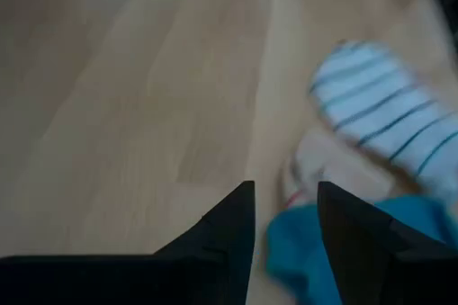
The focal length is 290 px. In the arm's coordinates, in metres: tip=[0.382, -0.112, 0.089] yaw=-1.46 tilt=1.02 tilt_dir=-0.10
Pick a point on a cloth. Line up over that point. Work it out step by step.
Cloth: pixel (298, 264)
Spot straight below the gripper: (234, 256)
Error right in the picture ~ 0.031 m
Error up in the picture ~ -0.007 m
Picture right, in the arm's axes = (cos(yaw), sin(yaw)) = (cos(-1.46), sin(-1.46)) = (0.111, -0.994)
Picture up, in the arm's axes = (-sin(yaw), cos(yaw)) = (0.994, 0.111)
Move = error right * picture right + error up * picture up = 0.031 * (0.111, -0.994) + (-0.007) * (0.994, 0.111) = (-0.004, -0.032) m
Target = tip + move = (0.382, -0.112) + (-0.004, -0.032) = (0.378, -0.144) m
Length of the move = sqrt((-0.004)**2 + (-0.032)**2) = 0.032 m
Lined up before the move (within 0.02 m)? 0.032 >= 0.02, so no
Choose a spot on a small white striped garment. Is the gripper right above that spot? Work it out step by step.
Small white striped garment: pixel (381, 112)
Spot straight below the gripper: (234, 256)
Error right in the picture ~ 0.110 m
Error up in the picture ~ 0.117 m
Picture right, in the arm's axes = (cos(yaw), sin(yaw)) = (cos(-1.46), sin(-1.46)) = (0.111, -0.994)
Picture up, in the arm's axes = (-sin(yaw), cos(yaw)) = (0.994, 0.111)
Move = error right * picture right + error up * picture up = 0.110 * (0.111, -0.994) + 0.117 * (0.994, 0.111) = (0.129, -0.096) m
Target = tip + move = (0.382, -0.112) + (0.129, -0.096) = (0.511, -0.208) m
Length of the move = sqrt(0.129**2 + (-0.096)**2) = 0.161 m
Lined up (within 0.02 m)? 0.161 >= 0.02, so no
